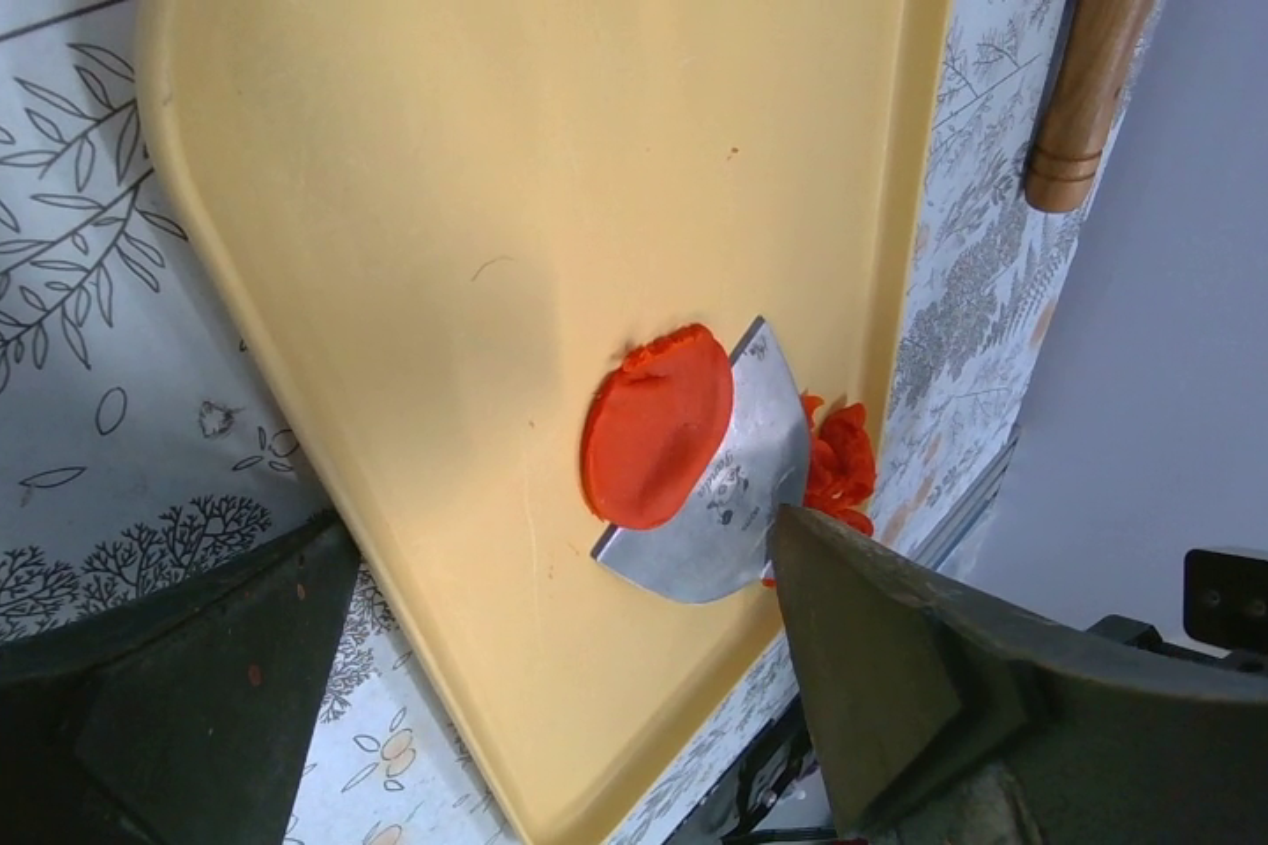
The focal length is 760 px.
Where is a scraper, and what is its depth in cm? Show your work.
Pixel: (698, 558)
Edges: (656, 592), (798, 389)
Size in the image = sqrt((798 - 656)**2 + (592 - 389)**2) = 248 px
Real size ~ 8.3 cm
Distance = focal length * real size / size in the image = 760 * 8.3 / 248 = 25.4 cm
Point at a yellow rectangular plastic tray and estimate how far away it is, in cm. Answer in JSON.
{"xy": [495, 183], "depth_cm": 14.1}
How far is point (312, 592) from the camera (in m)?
0.127
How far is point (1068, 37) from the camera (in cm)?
34.3
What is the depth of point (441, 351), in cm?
14.7
